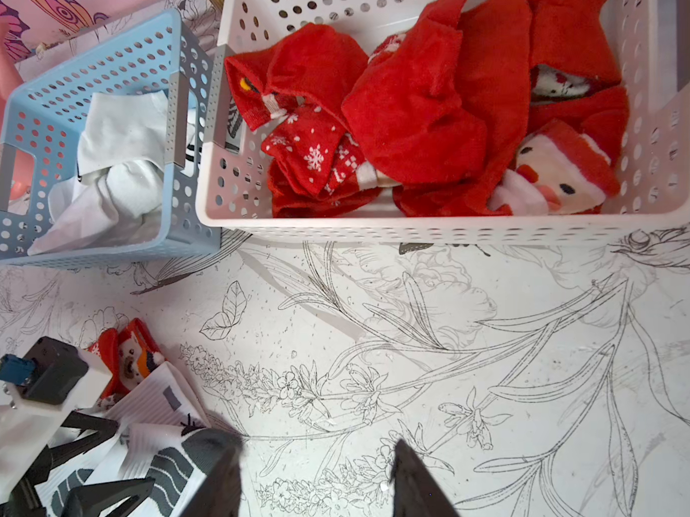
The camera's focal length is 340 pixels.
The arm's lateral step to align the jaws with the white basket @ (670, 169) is one hundred sixty-nine millimetres right.
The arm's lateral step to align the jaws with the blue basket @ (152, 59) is one hundred seventy-nine millimetres left.
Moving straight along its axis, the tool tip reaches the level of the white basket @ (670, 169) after one hundred five millimetres.
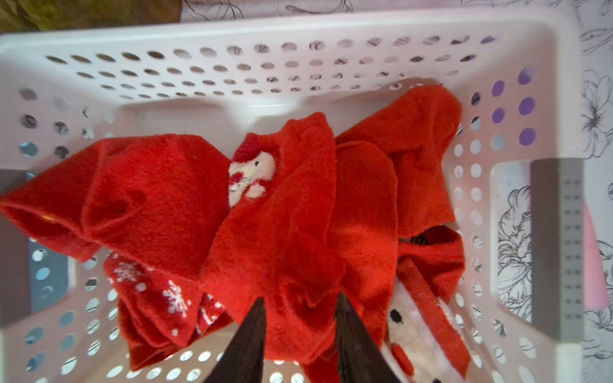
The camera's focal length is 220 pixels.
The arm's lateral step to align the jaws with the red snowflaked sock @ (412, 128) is sixty-seven millimetres right.
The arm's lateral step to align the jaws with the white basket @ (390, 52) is forty-nine millimetres right.
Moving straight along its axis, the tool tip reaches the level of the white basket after seventy-eight millimetres.
